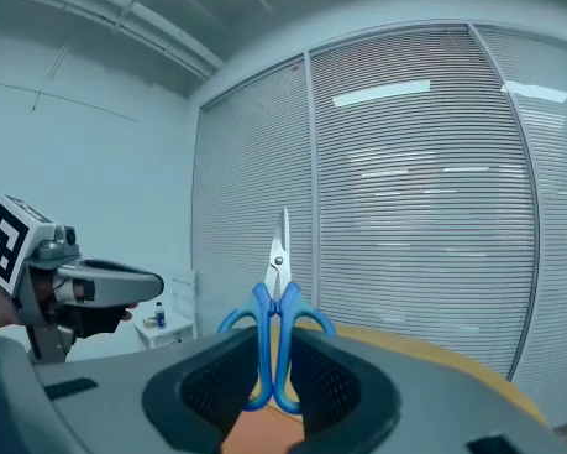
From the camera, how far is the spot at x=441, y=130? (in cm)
About 67.6 cm
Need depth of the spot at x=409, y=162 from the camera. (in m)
About 0.754 m
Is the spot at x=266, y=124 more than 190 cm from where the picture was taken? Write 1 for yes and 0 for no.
0
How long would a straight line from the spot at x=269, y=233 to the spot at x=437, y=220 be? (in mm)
About 872 mm
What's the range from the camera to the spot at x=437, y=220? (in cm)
About 68.5 cm
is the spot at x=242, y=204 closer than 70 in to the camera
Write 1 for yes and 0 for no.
1
